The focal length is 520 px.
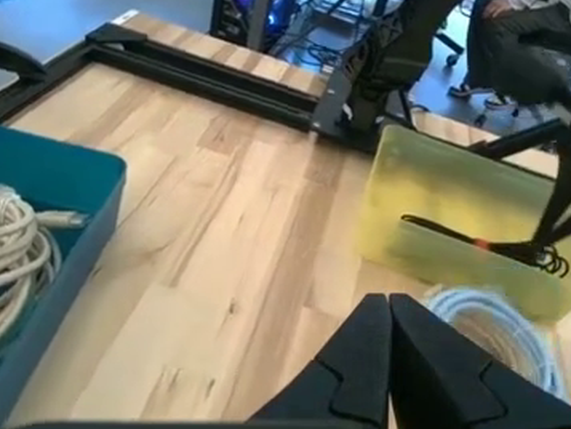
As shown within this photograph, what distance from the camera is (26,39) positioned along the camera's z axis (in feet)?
8.330

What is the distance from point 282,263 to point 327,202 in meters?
0.120

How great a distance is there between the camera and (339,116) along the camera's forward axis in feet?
2.320

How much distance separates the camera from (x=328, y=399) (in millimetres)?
62

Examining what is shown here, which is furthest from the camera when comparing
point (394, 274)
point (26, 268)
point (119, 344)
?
point (394, 274)

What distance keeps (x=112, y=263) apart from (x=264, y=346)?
0.153 m

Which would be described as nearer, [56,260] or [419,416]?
[419,416]

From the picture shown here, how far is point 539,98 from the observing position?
0.324 meters

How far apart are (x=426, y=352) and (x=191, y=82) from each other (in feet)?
2.251

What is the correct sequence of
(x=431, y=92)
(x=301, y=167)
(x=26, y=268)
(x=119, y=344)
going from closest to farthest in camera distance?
(x=26, y=268), (x=119, y=344), (x=301, y=167), (x=431, y=92)

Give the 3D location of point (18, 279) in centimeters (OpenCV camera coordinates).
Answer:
(-18.1, 4.5, 37.3)

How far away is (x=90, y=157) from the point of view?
47.2 cm

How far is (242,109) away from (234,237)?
250 mm

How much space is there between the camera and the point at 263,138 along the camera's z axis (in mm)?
673

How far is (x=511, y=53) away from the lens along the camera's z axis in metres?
0.329

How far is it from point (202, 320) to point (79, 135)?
0.921ft

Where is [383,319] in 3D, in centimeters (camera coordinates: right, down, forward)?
(1.7, 1.8, 8.9)

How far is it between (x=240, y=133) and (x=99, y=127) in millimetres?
163

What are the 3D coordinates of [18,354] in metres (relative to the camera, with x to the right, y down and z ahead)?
(-0.162, 0.086, 0.333)

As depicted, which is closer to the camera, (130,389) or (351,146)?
(130,389)

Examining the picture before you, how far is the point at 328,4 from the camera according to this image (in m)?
2.948

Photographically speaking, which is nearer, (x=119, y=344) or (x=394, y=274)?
(x=119, y=344)

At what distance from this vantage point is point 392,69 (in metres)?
0.613
